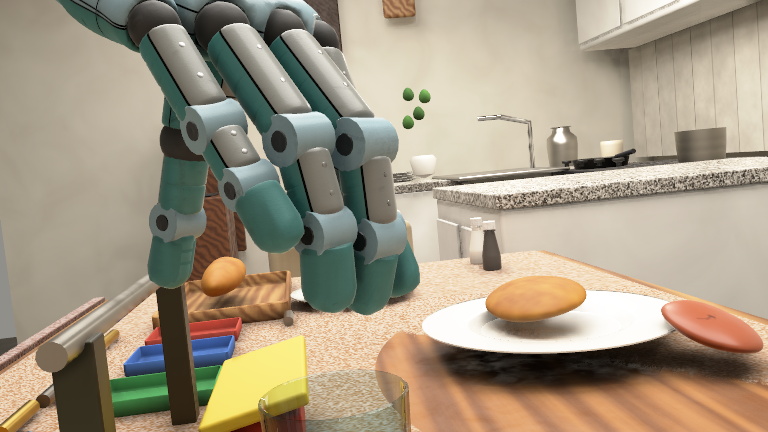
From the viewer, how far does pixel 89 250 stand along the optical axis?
408.9 centimetres

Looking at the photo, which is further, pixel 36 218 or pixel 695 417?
pixel 36 218

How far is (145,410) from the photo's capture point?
70.4 centimetres

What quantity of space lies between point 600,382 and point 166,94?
1.858 feet

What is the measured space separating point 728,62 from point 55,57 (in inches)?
145.93

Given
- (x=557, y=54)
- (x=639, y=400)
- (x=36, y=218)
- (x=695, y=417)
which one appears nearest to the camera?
(x=695, y=417)

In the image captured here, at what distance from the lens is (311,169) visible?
0.740 feet

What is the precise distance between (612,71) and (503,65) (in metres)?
0.736

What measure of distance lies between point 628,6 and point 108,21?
12.281 ft

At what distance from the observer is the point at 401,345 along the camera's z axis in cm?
87.8

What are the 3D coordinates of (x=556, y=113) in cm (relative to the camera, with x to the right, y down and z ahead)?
(112.0, -66.5, 440.8)

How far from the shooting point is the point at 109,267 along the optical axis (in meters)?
4.109

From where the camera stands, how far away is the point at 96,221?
4083 mm

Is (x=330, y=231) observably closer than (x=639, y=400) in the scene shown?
Yes

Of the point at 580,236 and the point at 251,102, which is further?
the point at 580,236

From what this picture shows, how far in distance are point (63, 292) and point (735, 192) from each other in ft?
12.111

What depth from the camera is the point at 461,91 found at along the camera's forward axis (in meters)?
4.319

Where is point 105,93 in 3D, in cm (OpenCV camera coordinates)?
(-165.9, -73.0, 404.5)

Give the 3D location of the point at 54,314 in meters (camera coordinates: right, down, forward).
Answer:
(-1.982, 0.593, 4.085)

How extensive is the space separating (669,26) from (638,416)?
3495 mm

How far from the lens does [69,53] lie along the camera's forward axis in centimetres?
400.5

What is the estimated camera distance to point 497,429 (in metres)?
0.581

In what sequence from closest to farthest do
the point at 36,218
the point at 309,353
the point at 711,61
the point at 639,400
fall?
the point at 639,400 → the point at 309,353 → the point at 711,61 → the point at 36,218
